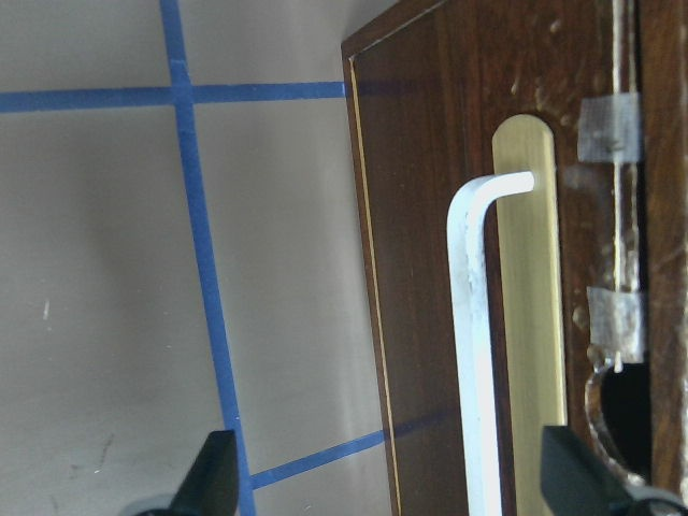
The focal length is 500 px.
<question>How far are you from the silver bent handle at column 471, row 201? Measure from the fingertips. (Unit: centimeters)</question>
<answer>8.5 centimeters</answer>
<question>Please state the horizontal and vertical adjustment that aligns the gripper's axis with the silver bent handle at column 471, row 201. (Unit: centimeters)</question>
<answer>right: 3.1 centimeters / up: 7.6 centimeters</answer>
